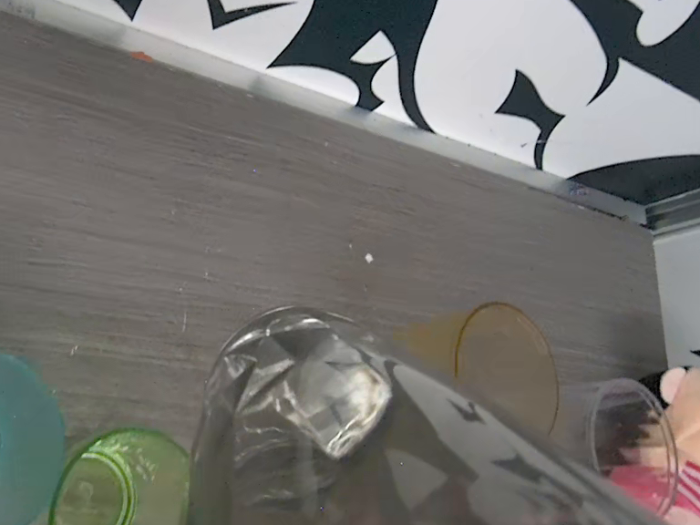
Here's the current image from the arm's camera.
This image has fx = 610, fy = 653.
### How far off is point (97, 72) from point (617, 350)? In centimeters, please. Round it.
roughly 57cm

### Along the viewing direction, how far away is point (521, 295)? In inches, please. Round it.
roughly 26in

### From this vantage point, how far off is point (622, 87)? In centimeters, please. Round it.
roughly 62cm

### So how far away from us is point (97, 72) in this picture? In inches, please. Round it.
roughly 16in

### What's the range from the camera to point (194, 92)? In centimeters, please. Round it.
roughly 47cm

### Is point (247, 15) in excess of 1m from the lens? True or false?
false

